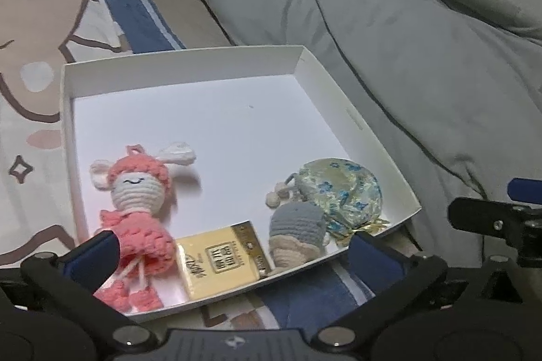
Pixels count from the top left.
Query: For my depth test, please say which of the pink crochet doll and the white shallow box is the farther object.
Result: The white shallow box
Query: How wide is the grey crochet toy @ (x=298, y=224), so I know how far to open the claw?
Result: 47 millimeters
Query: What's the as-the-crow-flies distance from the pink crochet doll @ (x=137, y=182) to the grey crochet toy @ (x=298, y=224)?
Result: 134 millimeters
